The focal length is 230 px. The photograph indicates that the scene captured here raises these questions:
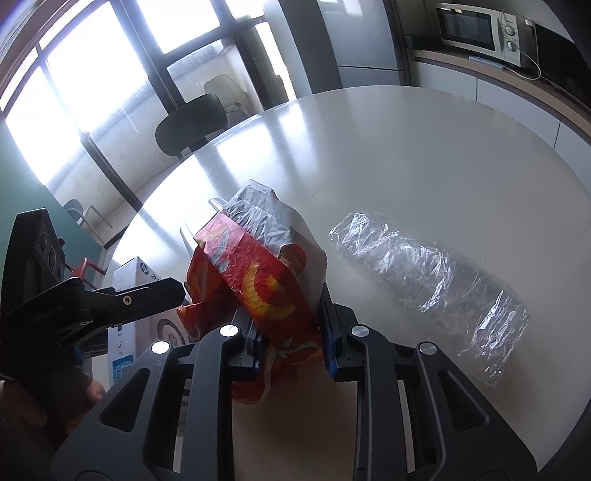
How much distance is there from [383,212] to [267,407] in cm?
18.7

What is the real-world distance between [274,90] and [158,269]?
1.942 metres

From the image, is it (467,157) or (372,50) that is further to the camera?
(372,50)

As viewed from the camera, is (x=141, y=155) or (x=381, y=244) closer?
(x=381, y=244)

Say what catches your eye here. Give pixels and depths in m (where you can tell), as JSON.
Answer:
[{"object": "crumpled clear plastic wrapper", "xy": [425, 274]}, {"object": "table", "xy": [406, 147], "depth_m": 0.248}, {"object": "dark chair", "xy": [192, 125], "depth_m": 1.200}, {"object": "microwave", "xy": [476, 27]}, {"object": "box", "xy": [129, 281], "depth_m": 0.129}]

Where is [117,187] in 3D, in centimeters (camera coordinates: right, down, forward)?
(-165.8, -44.5, 164.1)

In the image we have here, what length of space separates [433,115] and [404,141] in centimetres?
11.4

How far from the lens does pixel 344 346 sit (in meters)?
0.078

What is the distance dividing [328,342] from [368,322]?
74 millimetres

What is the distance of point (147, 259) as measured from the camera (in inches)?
10.65

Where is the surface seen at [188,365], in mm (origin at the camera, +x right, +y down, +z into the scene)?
(-38, 47, 66)

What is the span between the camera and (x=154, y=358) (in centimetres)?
6.1

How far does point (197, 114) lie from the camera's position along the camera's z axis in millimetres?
1166

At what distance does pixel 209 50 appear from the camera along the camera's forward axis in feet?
4.589

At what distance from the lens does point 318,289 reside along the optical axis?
101mm

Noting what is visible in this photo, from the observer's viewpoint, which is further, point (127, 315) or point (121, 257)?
point (121, 257)

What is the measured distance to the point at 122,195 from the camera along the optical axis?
170.8 centimetres

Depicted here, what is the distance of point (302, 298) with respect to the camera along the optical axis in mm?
90
